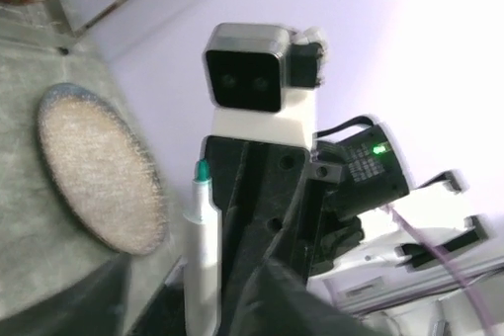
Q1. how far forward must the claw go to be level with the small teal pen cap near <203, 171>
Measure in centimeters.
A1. 1.4 cm

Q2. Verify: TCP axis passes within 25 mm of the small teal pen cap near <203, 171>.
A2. No

